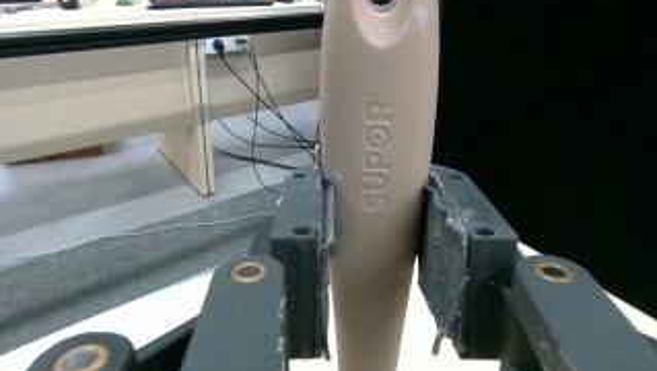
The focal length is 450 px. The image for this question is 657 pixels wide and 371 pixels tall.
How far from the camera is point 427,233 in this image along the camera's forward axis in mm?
99

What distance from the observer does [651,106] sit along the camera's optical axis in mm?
943

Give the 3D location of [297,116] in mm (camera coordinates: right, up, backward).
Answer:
(-156, 354, -2280)

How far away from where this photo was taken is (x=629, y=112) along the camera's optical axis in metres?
0.98

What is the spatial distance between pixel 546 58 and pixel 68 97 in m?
1.42

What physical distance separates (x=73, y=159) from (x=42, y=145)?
688 millimetres

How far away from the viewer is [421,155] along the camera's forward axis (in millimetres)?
94

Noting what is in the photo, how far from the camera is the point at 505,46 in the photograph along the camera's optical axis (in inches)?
45.48

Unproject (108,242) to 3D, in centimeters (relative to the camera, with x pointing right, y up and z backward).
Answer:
(-78.1, -20.0, -160.5)

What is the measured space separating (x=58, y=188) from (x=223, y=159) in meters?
0.70

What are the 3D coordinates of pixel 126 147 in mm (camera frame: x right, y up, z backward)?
(-1001, 191, -2231)

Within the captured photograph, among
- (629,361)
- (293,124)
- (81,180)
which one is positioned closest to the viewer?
(629,361)

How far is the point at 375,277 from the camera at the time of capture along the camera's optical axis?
0.11 metres

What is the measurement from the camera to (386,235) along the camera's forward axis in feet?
0.33

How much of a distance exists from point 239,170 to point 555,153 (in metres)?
1.39

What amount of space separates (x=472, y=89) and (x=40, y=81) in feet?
4.29

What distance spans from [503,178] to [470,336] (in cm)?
129.8

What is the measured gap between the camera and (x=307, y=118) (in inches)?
90.24

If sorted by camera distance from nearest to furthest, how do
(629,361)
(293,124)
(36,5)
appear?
(629,361) → (36,5) → (293,124)

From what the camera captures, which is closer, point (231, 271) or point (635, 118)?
point (231, 271)

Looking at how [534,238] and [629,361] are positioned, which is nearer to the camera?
[629,361]

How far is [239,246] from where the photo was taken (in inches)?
64.45

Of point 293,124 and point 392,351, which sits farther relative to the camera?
point 293,124
